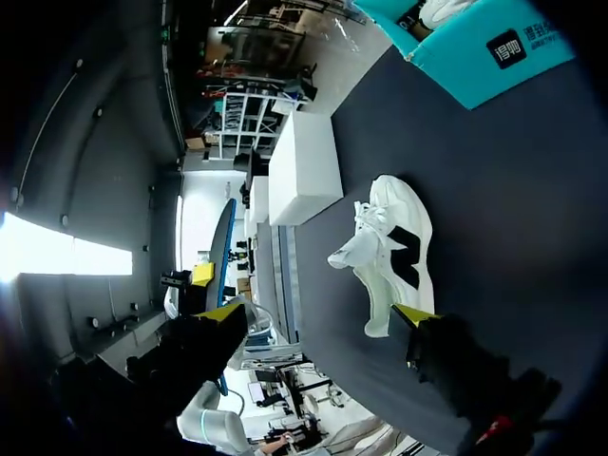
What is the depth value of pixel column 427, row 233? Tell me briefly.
About 29.6 cm.
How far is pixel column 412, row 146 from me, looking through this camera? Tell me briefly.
That's 32.6 cm.
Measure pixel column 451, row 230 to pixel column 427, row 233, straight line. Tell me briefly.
Roughly 4.4 cm.
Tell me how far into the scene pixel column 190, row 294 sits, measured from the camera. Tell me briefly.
Around 25.9 cm.
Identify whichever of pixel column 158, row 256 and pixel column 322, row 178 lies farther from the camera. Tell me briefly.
Pixel column 158, row 256 lies farther out.
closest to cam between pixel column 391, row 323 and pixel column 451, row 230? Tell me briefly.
Pixel column 391, row 323 is closer to the camera.
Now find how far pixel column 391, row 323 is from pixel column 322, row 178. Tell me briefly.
About 48.9 cm.
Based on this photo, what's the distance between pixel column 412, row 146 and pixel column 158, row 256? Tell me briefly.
It's about 512.5 cm.
